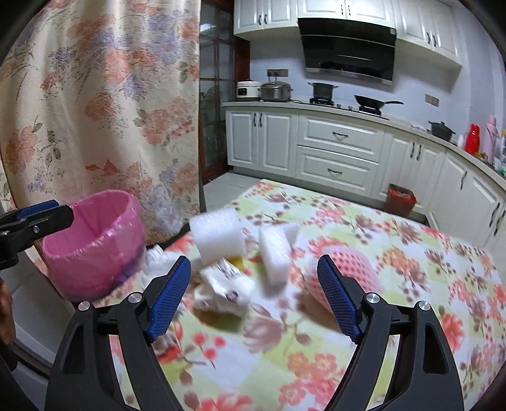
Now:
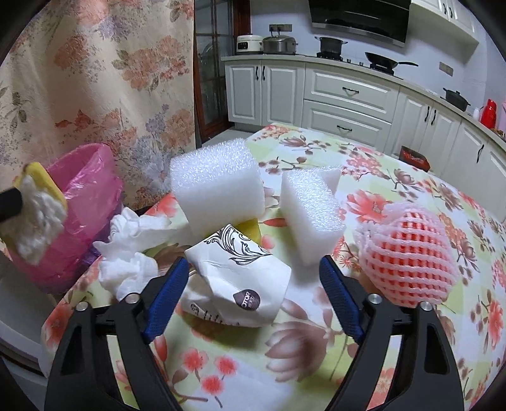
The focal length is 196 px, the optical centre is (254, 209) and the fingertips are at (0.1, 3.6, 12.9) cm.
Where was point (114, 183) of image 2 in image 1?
[141, 226]
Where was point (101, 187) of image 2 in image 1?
[134, 228]
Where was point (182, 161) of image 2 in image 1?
[197, 221]
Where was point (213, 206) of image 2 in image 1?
[215, 249]
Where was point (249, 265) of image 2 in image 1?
[234, 280]
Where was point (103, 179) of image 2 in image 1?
[135, 223]
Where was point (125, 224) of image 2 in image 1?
[159, 256]
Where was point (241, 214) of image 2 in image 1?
[231, 254]
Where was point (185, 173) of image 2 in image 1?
[199, 229]
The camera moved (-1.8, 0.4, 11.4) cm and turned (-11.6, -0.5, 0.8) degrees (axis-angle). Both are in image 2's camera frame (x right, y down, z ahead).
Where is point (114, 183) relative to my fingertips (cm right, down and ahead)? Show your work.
Match in image 1: (141, 226)
Lens distortion: too large to triangulate
Depth by eye ~ 22.5 cm
Right of the camera ~ -20.0 cm
Down from the camera ~ -3.7 cm
From the fingertips = (right, down, depth) - fingertips = (-20.0, -3.7, 22.5) - (0.1, 3.6, 12.9) = (-20.1, -7.3, 9.6) cm
Is that point where the fingertips would close? no
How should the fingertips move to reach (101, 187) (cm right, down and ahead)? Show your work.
Match in image 1: (134, 228)
Lens distortion: too large to triangulate
Depth by eye ~ 18.7 cm
Right of the camera ~ -19.1 cm
Down from the camera ~ -2.7 cm
From the fingertips = (right, down, depth) - fingertips = (-19.1, -2.7, 18.7) - (0.1, 3.6, 12.9) = (-19.2, -6.3, 5.8) cm
Is that point where the fingertips would close? no
